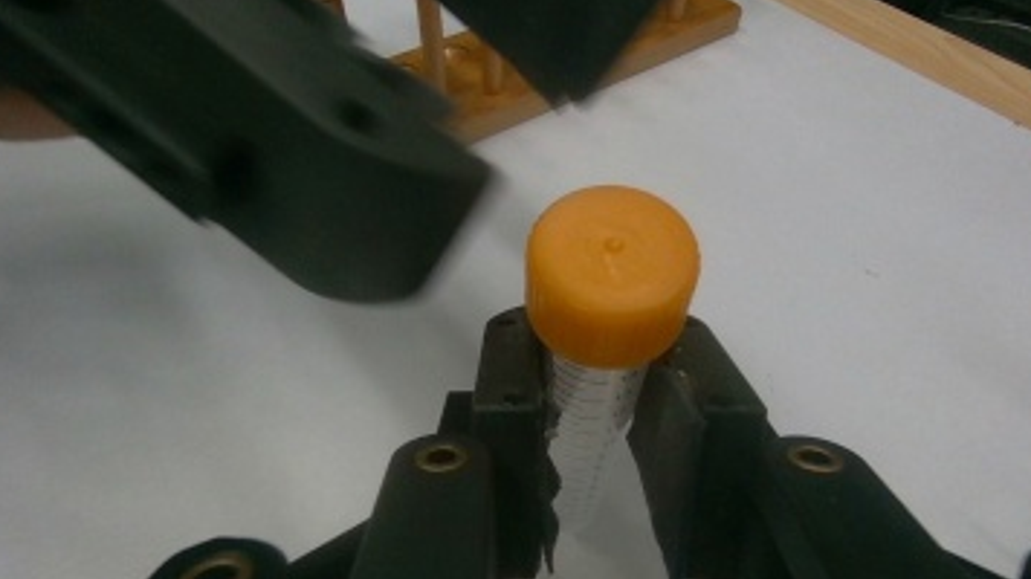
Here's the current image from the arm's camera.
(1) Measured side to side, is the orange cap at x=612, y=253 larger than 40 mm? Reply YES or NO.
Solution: NO
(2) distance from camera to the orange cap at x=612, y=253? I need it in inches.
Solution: It's roughly 2.5 in from the lens.
